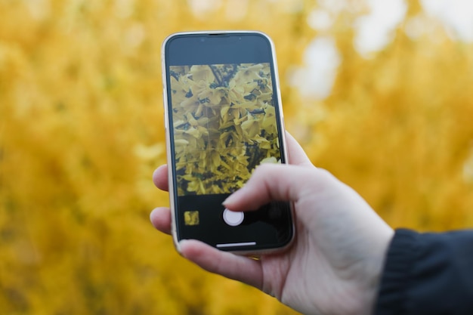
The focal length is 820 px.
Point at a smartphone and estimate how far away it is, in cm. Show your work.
Position in the image: (223, 137)
Edge pixels: (214, 32), (233, 251)
Span in pixels = √((233 - 214)² + (251 - 32)²) = 220 px
Actual span ≈ 14.5 cm
Depth = focal length × actual span / span in pixels = 820 × 14.5 / 220 = 54.0 cm
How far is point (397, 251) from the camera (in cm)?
44.5
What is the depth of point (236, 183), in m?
0.525
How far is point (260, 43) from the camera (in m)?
0.568
